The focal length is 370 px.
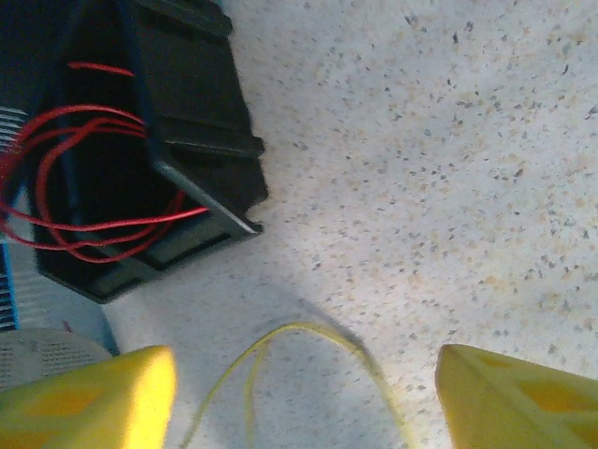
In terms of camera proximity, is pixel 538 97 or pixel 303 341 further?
pixel 303 341

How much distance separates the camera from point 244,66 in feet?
0.809

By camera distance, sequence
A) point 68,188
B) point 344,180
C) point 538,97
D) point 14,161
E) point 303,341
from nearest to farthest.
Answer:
point 538,97 → point 344,180 → point 303,341 → point 68,188 → point 14,161

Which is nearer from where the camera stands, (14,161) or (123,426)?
(123,426)

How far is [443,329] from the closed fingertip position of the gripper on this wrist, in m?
0.099

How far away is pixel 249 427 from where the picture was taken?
265mm

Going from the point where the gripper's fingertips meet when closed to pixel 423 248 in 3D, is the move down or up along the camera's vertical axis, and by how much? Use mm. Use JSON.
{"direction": "up", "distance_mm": 25}

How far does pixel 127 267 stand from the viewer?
271mm

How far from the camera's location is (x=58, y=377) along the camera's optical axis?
0.239 feet

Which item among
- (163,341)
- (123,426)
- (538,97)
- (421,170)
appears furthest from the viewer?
(163,341)

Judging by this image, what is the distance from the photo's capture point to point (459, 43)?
0.156m

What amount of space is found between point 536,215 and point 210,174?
0.153m

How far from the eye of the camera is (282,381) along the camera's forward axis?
0.239 meters

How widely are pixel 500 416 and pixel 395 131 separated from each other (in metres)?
0.139

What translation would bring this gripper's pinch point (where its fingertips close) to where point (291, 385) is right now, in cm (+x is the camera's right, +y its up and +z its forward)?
(-0.7, -6.6, 14.1)

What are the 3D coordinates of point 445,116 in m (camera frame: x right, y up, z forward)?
(0.064, 0.050, 0.162)

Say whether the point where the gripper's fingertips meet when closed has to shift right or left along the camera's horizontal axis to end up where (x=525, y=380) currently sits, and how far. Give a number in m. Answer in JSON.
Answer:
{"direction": "right", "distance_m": 0.042}

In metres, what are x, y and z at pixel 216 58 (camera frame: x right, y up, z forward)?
(-0.054, 0.109, 0.234)

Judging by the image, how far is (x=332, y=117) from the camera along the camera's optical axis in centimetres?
20.2

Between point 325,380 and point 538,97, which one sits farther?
point 325,380

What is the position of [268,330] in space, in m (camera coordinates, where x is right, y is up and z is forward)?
(-0.021, -0.069, 0.246)

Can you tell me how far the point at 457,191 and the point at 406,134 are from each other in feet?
0.120

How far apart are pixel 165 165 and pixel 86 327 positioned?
0.407m

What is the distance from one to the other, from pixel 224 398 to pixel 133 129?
0.221 metres

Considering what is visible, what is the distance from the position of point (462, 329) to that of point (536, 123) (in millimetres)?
91

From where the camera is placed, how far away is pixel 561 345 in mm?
138

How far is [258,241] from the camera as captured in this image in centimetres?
24.7
